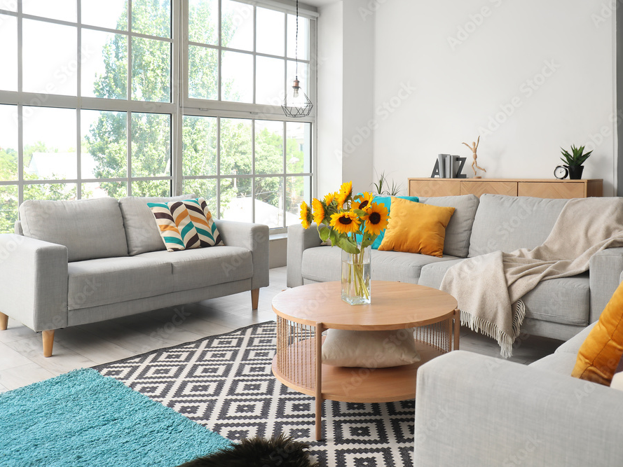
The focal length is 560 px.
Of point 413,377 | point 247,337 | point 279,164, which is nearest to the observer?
point 413,377

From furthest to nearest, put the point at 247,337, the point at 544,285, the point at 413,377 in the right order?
the point at 247,337 > the point at 544,285 > the point at 413,377

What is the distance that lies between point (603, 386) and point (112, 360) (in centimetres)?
244

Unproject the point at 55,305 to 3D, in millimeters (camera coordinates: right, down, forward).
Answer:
(-1316, 372, 2908)

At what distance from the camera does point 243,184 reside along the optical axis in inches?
210

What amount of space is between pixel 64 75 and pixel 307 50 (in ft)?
8.77

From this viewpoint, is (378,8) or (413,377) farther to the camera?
(378,8)

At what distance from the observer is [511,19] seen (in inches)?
192

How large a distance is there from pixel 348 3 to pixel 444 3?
979 mm

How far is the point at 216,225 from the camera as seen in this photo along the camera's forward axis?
409 centimetres

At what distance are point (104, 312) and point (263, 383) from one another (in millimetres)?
1091

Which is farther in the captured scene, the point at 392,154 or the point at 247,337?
the point at 392,154

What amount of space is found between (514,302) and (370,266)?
90 cm

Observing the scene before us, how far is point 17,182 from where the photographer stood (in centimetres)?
383

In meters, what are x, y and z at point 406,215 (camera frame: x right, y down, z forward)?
(0.63, -0.12, 3.71)

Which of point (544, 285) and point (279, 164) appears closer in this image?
point (544, 285)

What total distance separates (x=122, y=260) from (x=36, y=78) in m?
1.56

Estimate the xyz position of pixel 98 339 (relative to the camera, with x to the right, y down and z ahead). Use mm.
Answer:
(-1224, 613, 3241)

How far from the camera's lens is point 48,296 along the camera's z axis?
288 cm

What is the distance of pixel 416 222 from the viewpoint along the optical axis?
3637mm

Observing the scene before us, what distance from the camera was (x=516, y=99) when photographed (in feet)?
16.0

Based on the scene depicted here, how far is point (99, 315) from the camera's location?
3087mm

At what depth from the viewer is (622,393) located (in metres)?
1.03
